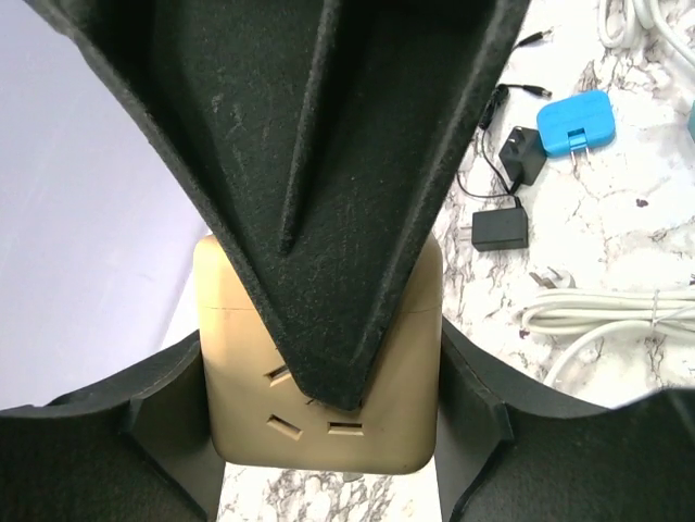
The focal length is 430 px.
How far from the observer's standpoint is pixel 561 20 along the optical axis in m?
0.470

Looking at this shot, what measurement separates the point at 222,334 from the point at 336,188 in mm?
45

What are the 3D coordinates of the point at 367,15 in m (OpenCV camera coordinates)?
(0.002, -0.037, 0.063)

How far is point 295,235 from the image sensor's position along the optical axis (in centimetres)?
8.0

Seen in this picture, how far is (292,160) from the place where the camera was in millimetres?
74

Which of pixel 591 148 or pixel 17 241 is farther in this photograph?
pixel 17 241

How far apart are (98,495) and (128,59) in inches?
2.68

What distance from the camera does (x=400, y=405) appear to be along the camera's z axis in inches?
3.85

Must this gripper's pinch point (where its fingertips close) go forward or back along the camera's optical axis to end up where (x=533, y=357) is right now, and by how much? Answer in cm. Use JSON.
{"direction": "forward", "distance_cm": 22.7}

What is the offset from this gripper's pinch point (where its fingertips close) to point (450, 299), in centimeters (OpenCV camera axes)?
(10.7, 1.5, 28.5)

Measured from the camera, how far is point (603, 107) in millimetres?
398

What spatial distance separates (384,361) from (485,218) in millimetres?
351

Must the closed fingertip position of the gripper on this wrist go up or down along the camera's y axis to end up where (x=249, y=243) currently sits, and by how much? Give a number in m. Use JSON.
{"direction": "up", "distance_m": 0.023}

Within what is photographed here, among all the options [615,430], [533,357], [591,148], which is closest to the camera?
[615,430]

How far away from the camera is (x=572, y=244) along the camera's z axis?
0.390m

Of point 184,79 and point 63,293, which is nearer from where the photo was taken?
point 184,79

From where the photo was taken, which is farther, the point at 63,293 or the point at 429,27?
the point at 63,293

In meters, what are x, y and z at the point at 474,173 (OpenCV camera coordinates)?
(0.135, -0.102, 0.466)

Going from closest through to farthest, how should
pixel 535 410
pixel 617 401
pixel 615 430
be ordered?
pixel 615 430
pixel 535 410
pixel 617 401

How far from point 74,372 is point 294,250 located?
2.029ft

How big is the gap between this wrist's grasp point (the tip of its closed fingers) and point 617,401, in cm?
29.9

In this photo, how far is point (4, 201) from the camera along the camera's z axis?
1.552ft

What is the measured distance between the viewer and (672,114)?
380 mm

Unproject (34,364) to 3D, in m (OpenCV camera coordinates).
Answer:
(-0.394, 0.122, 0.523)

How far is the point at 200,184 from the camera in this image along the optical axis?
0.254ft

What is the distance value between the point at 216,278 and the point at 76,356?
0.590 meters

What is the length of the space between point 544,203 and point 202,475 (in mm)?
401
